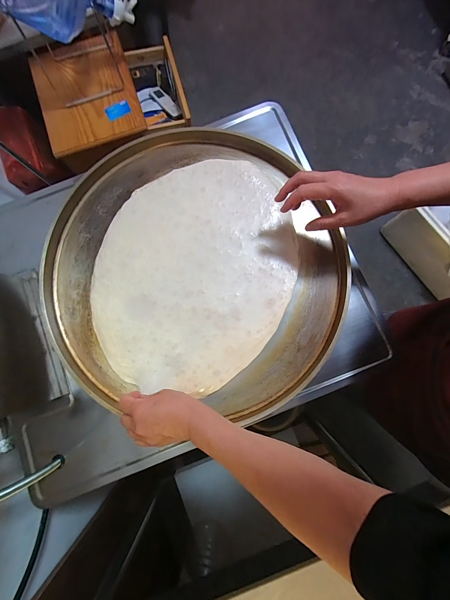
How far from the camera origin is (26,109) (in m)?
1.09

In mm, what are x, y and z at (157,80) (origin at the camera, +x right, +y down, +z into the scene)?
(-288, -941, 1067)

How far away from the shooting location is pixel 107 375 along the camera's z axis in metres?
0.48

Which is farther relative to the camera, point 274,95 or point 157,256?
point 274,95

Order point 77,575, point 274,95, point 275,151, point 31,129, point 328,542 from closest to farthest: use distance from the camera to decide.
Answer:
point 328,542, point 275,151, point 77,575, point 31,129, point 274,95

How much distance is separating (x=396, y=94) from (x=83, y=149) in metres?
1.80

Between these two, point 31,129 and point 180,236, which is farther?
point 31,129

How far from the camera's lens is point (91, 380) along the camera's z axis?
472 millimetres

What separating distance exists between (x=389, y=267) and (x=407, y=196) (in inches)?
46.62

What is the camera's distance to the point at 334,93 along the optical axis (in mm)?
1522

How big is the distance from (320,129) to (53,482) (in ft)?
6.34

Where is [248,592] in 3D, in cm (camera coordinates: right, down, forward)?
(3.6, 44.6, 38.0)

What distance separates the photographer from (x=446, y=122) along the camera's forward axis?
4.674 feet

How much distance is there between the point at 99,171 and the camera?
52.0 cm

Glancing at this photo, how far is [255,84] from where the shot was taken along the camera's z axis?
150.2cm

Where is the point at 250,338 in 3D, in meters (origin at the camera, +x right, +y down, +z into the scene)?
(0.047, 0.071, 0.460)

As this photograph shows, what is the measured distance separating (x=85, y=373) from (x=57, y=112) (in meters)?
1.01

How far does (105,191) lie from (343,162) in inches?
59.10

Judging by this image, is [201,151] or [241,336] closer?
[241,336]

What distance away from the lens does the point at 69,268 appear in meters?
0.51

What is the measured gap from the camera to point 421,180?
0.33 m

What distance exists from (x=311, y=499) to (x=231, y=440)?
10.3 centimetres

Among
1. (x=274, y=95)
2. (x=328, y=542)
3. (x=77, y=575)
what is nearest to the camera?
(x=328, y=542)
